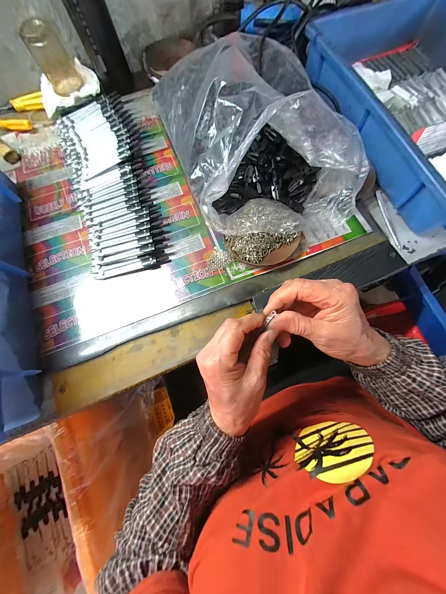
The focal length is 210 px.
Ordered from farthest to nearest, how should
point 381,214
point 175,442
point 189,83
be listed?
point 381,214, point 189,83, point 175,442

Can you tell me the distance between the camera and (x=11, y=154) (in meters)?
0.38

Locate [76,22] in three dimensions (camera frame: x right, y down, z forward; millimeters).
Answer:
(-240, -452, 344)

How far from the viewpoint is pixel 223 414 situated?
7.69 inches

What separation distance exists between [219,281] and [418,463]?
10.70 inches

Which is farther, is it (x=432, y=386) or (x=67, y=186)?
(x=67, y=186)

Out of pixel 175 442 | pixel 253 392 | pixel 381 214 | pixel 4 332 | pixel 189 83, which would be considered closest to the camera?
pixel 253 392

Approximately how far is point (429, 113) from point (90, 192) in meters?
0.59

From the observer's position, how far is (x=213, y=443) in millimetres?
201

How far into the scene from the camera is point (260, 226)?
0.30 metres

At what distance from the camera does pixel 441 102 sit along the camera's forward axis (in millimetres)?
360

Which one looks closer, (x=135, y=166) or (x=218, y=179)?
(x=218, y=179)

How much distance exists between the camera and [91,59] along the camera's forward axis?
388mm

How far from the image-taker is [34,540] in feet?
1.68

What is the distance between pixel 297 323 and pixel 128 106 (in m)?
0.54

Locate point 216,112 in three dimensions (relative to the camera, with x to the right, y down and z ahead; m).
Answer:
(-0.008, -0.229, 0.260)

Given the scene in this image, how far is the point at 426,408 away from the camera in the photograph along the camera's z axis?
0.22 m

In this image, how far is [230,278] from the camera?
31.4 cm

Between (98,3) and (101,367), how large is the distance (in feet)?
1.88

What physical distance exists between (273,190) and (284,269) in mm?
131

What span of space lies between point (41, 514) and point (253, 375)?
29.91 inches

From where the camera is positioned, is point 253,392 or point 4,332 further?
point 4,332

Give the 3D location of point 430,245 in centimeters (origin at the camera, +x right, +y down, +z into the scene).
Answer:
(32.2, -8.0, 32.6)
